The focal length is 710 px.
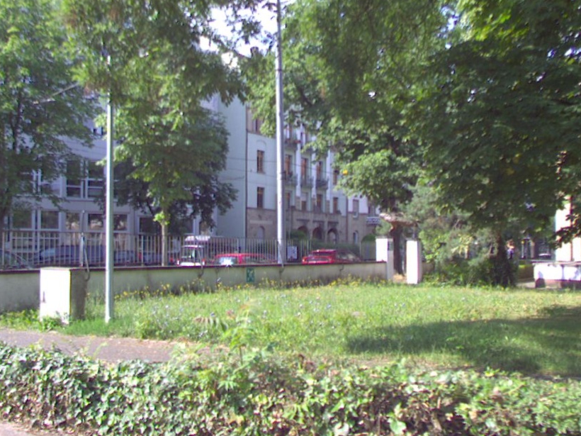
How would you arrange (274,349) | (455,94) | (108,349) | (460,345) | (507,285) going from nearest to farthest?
1. (460,345)
2. (274,349)
3. (108,349)
4. (455,94)
5. (507,285)

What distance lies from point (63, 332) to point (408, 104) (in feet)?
21.0

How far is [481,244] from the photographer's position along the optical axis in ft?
65.2

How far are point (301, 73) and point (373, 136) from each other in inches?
1077

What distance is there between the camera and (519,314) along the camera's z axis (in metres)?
13.9

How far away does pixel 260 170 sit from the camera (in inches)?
2593

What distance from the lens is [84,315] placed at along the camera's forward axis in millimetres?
10934

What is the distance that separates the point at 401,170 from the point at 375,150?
6.86 ft

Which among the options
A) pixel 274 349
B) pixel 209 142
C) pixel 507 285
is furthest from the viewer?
pixel 209 142

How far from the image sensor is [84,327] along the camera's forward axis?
35.0ft

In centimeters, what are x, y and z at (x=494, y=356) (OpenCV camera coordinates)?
(230, 152, 815)

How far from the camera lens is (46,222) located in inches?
1839

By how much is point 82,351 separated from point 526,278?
1570cm

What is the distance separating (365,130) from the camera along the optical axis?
32.1 m

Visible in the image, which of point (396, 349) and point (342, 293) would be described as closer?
point (396, 349)

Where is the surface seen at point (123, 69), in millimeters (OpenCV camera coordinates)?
(-1744, -1512, 7297)

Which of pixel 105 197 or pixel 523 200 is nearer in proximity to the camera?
pixel 523 200

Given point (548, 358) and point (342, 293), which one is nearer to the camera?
point (548, 358)

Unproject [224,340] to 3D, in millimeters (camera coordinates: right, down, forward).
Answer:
(-906, 1642, 9679)

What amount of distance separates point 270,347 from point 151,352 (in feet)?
5.64

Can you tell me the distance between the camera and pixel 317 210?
7373 cm

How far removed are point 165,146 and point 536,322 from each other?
13875 millimetres

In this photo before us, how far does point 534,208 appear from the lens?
37.5 feet
